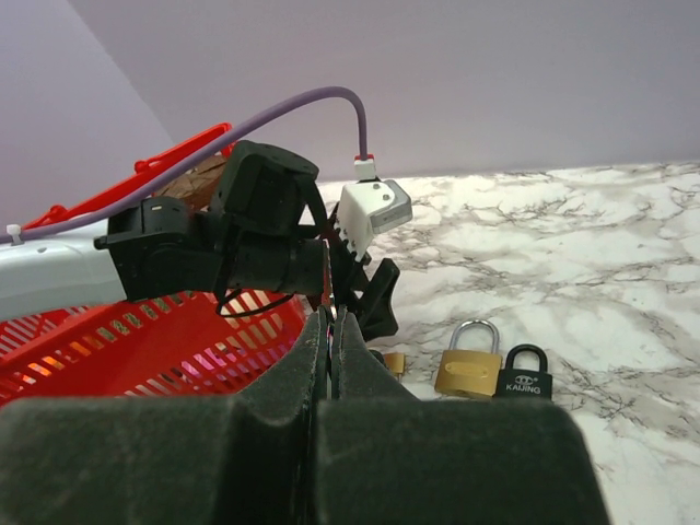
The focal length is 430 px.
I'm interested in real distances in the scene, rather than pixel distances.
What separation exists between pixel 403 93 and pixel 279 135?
0.287 m

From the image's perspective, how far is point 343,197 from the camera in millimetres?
405

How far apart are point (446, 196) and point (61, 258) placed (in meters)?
0.571

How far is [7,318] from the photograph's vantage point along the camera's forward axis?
1.004 ft

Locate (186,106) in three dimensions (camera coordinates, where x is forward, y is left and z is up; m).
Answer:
(0.898, 0.351, 0.333)

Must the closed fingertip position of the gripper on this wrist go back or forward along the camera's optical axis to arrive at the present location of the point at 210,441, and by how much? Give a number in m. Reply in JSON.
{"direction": "back", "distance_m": 0.115}

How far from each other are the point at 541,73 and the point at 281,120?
46.7 cm

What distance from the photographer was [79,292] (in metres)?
0.312

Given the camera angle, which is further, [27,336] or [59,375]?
[27,336]

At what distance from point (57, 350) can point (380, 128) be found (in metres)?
0.578

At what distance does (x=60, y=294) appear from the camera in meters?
0.309

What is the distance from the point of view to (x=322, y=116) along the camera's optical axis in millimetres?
786

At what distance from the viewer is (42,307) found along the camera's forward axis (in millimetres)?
310

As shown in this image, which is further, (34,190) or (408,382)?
(34,190)

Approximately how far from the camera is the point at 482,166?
2.405 feet

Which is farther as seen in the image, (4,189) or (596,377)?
(4,189)

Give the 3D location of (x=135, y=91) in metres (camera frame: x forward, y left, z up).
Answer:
(0.912, 0.468, 0.373)

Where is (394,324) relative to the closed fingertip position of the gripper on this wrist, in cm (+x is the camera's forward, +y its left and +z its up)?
(31.6, -5.1, -4.4)

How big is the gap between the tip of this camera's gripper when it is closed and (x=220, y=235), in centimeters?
22.1

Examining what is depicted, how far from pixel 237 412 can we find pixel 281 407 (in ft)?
0.110

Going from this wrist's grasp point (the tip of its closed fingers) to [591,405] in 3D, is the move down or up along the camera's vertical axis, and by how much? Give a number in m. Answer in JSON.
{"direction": "down", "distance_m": 0.118}

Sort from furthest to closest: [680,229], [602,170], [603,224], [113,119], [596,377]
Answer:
[113,119]
[602,170]
[603,224]
[680,229]
[596,377]

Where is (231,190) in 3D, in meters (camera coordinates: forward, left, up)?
(0.328, 0.093, 0.057)

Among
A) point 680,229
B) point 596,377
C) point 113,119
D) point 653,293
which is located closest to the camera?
point 596,377

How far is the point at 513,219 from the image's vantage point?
0.631 m

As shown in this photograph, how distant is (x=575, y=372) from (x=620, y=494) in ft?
0.389

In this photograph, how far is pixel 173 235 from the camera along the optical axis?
1.050 ft
